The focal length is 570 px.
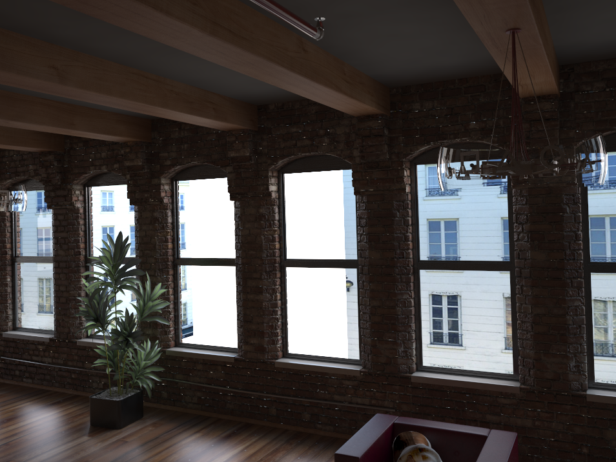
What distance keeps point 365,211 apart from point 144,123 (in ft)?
9.37

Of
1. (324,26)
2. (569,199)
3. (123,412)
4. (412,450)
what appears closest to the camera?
(324,26)

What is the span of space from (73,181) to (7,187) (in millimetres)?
2593

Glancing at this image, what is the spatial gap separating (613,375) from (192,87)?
14.2ft

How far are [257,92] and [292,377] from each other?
114 inches

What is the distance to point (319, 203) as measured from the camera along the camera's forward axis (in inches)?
236

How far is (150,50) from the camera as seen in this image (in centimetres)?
395

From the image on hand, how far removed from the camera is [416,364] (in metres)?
5.55

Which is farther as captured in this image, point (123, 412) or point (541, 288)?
point (123, 412)

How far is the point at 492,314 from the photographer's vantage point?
523 centimetres

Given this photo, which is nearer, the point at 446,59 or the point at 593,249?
the point at 446,59

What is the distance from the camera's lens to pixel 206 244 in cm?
667

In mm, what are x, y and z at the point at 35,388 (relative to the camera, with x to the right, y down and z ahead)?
(-3628, 2101, 7698)

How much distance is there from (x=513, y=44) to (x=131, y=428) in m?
5.34

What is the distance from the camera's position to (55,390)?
7564 mm

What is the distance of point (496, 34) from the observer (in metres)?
2.96

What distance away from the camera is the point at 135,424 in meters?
6.25

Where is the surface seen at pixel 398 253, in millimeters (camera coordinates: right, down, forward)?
(854, 210, 5445)

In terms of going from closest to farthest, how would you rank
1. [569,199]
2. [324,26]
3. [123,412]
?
1. [324,26]
2. [569,199]
3. [123,412]

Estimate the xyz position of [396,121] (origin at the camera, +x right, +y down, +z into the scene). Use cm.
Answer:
(83, -103, 534)

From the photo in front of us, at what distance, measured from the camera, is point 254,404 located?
6216 millimetres

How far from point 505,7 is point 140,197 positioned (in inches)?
203

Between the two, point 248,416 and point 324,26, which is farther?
point 248,416
